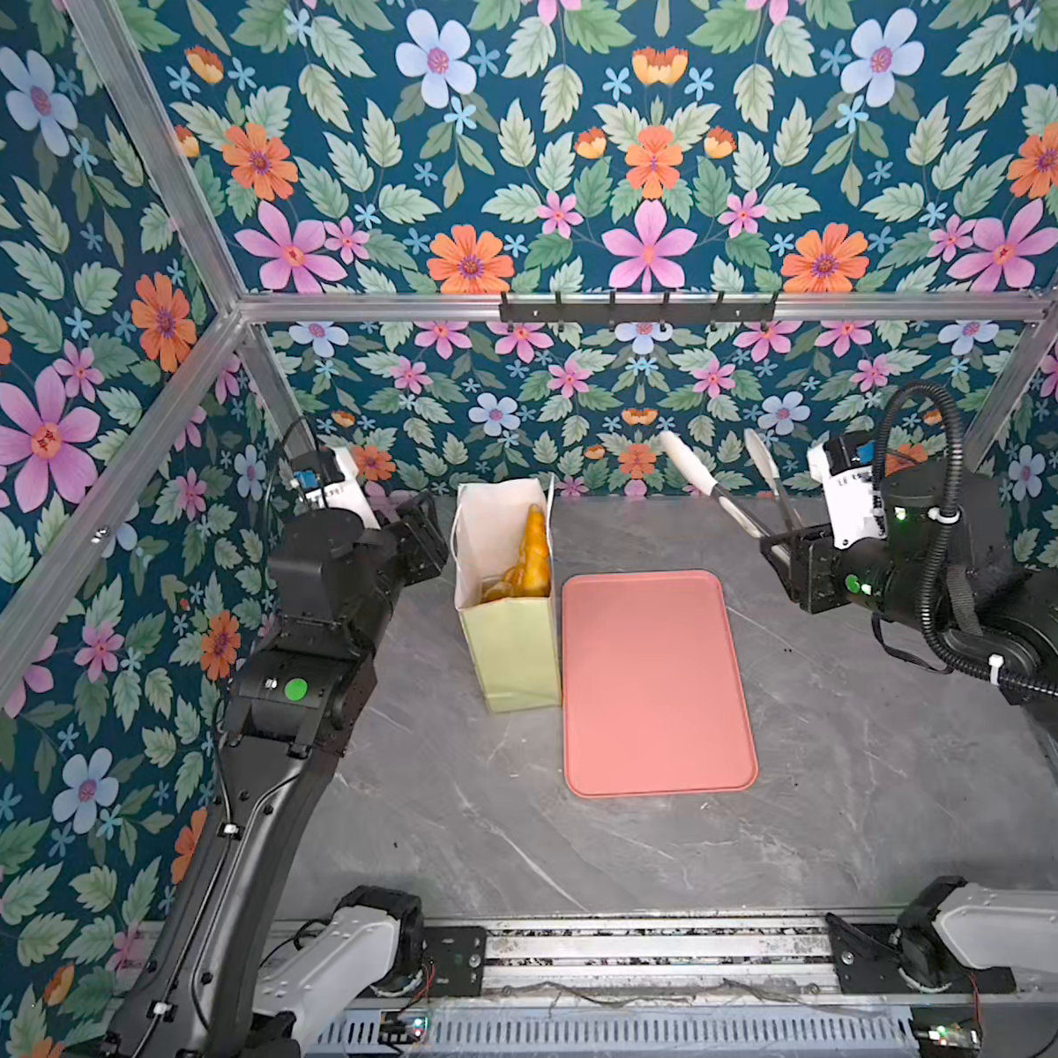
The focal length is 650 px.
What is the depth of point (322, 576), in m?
0.451
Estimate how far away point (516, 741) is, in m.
0.941
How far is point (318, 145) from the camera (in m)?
0.795
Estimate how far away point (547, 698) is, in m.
0.939
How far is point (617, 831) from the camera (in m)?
0.860
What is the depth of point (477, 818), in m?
0.871
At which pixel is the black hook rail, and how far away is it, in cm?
(557, 313), 93.7 cm
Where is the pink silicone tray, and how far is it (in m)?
(655, 696), 0.972 m
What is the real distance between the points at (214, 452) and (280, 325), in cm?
22.0
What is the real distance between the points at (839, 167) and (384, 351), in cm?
69.6
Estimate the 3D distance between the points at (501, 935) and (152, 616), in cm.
59.4
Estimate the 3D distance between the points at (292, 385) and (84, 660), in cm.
54.5
